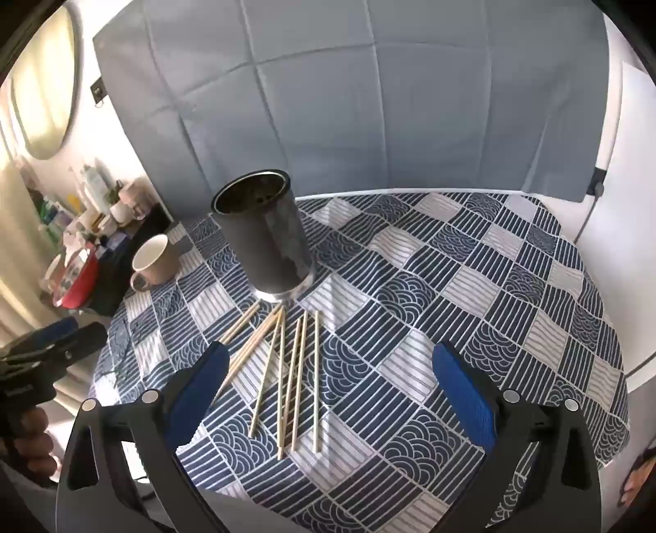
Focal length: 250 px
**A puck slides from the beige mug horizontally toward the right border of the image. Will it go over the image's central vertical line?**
yes

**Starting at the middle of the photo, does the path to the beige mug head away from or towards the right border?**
away from

